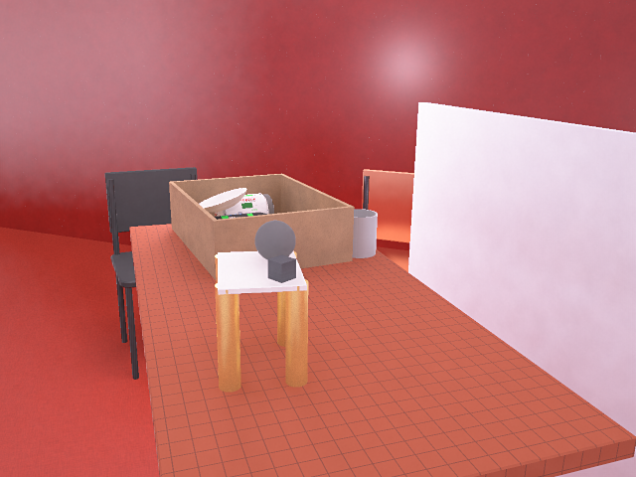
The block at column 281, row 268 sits 29.0 in from the camera.
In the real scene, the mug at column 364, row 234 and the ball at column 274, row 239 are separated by 20.0 in, point to point.
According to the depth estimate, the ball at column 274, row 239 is 31.1 in from the camera.
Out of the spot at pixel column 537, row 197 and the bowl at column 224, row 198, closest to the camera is the spot at pixel column 537, row 197.
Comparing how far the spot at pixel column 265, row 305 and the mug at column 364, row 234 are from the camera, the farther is the mug at column 364, row 234.
